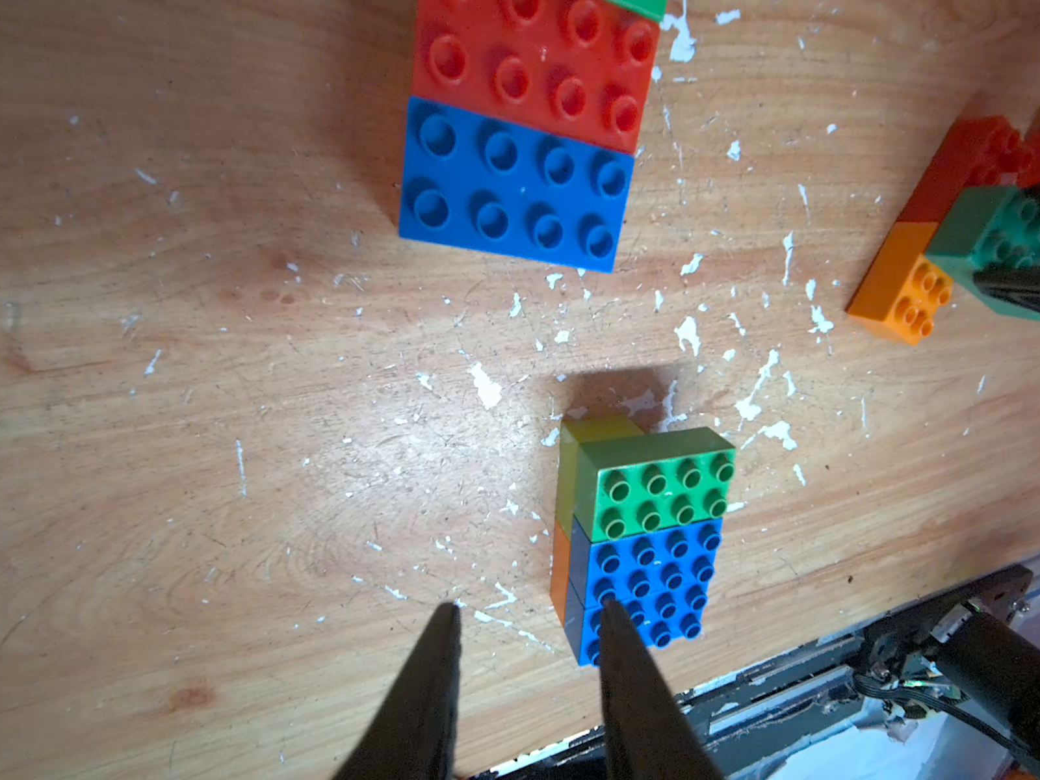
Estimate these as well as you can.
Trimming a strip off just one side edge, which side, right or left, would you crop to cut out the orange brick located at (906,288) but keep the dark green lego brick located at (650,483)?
right
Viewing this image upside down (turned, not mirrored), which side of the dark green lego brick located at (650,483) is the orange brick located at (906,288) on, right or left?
left
